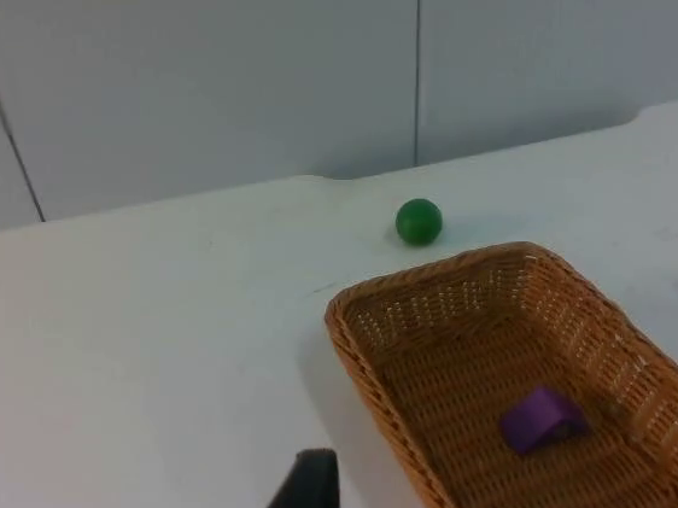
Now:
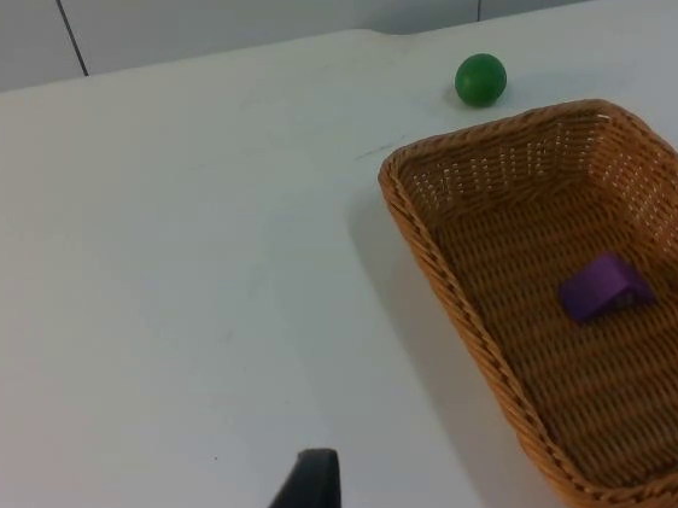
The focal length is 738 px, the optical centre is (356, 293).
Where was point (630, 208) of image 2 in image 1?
[561, 341]
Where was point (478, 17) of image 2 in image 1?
[415, 163]
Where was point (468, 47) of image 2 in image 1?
[406, 193]
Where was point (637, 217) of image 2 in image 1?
[568, 350]
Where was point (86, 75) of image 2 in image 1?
[42, 221]
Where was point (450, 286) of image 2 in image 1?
[394, 424]
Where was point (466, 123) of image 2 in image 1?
[406, 264]
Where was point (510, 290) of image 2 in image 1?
[454, 423]
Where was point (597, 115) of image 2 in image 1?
[525, 256]
